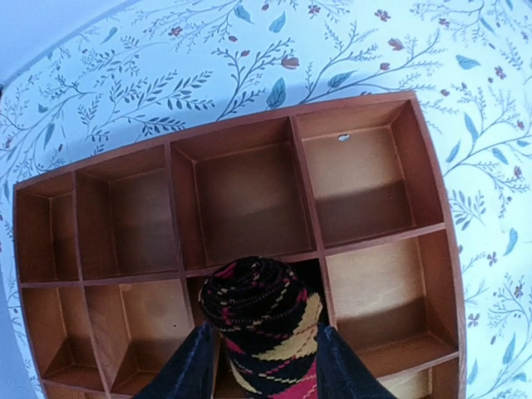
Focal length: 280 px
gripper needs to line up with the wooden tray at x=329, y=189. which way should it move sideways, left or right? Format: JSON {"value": "right"}
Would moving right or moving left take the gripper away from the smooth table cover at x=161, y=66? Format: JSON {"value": "right"}
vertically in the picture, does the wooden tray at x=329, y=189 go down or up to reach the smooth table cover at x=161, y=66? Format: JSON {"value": "up"}
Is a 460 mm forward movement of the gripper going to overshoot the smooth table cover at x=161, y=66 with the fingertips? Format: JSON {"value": true}
